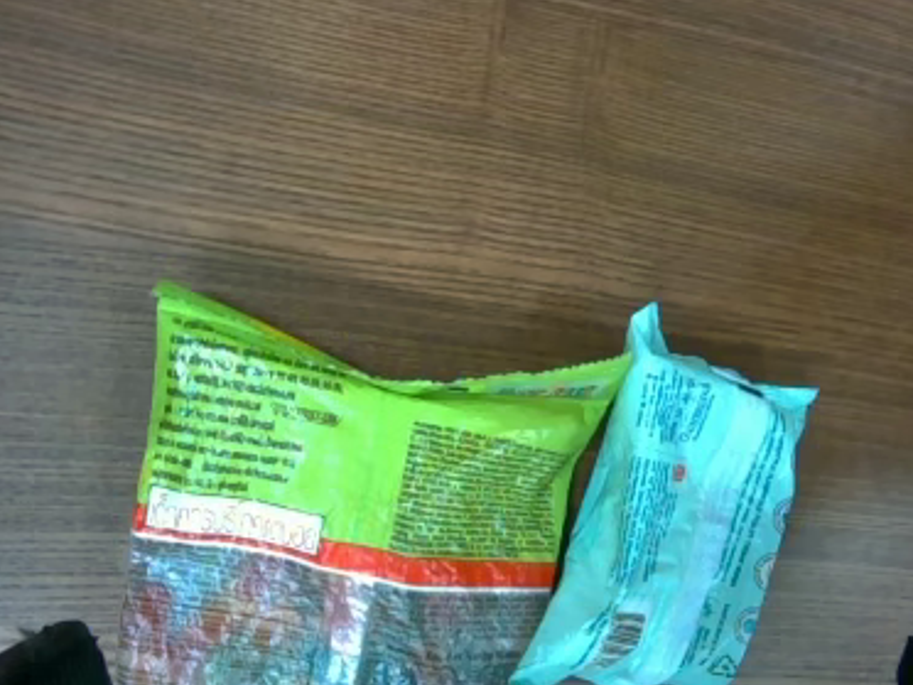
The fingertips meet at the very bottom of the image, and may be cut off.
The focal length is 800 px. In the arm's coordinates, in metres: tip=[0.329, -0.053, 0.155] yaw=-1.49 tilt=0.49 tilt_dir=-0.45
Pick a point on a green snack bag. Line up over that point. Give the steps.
Green snack bag: at (349, 504)
Spot straight below the gripper: (376, 482)
Error right in the picture: about -0.008 m
Error up in the picture: about -0.006 m
Picture right, in the arm's axes = (cos(yaw), sin(yaw)) = (cos(-1.49), sin(-1.49)) = (0.081, -0.997)
Picture up, in the arm's axes = (-sin(yaw), cos(yaw)) = (0.997, 0.081)
Move = error right * picture right + error up * picture up = -0.008 * (0.081, -0.997) + (-0.006) * (0.997, 0.081) = (-0.007, 0.007) m
New position = tip + move = (0.329, -0.053) + (-0.007, 0.007) = (0.322, -0.046) m
Distance to move = sqrt((-0.007)^2 + 0.007^2) = 0.010 m
Lined up to begin with (within 0.02 m)? 0.010 < 0.02, so yes
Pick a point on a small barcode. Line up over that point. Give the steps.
Small barcode: at (629, 624)
Spot straight below the gripper: (376, 482)
Error right in the picture: about 0.077 m
Error up in the picture: about -0.045 m
Picture right, in the arm's axes = (cos(yaw), sin(yaw)) = (cos(-1.49), sin(-1.49)) = (0.081, -0.997)
Picture up, in the arm's axes = (-sin(yaw), cos(yaw)) = (0.997, 0.081)
Move = error right * picture right + error up * picture up = 0.077 * (0.081, -0.997) + (-0.045) * (0.997, 0.081) = (-0.039, -0.080) m
New position = tip + move = (0.329, -0.053) + (-0.039, -0.080) = (0.290, -0.133) m
Distance to move = sqrt((-0.039)^2 + (-0.080)^2) = 0.089 m
Lined up to begin with (within 0.02 m)? 0.089 >= 0.02, so no
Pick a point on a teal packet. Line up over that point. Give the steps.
Teal packet: at (678, 536)
Spot straight below the gripper: (376, 482)
Error right in the picture: about 0.094 m
Error up in the picture: about -0.019 m
Picture right, in the arm's axes = (cos(yaw), sin(yaw)) = (cos(-1.49), sin(-1.49)) = (0.081, -0.997)
Picture up, in the arm's axes = (-sin(yaw), cos(yaw)) = (0.997, 0.081)
Move = error right * picture right + error up * picture up = 0.094 * (0.081, -0.997) + (-0.019) * (0.997, 0.081) = (-0.011, -0.095) m
New position = tip + move = (0.329, -0.053) + (-0.011, -0.095) = (0.318, -0.148) m
Distance to move = sqrt((-0.011)^2 + (-0.095)^2) = 0.096 m
Lined up to begin with (within 0.02 m)? 0.096 >= 0.02, so no
